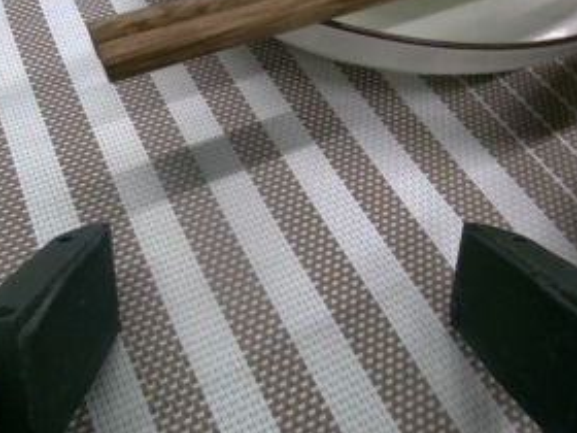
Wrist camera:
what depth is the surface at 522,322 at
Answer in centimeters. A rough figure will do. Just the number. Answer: 8
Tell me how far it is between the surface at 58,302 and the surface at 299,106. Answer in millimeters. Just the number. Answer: 96
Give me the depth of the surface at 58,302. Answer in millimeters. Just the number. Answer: 63
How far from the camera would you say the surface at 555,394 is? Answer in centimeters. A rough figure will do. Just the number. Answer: 7
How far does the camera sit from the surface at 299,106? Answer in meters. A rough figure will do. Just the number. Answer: 0.14
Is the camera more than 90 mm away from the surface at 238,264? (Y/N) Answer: Y
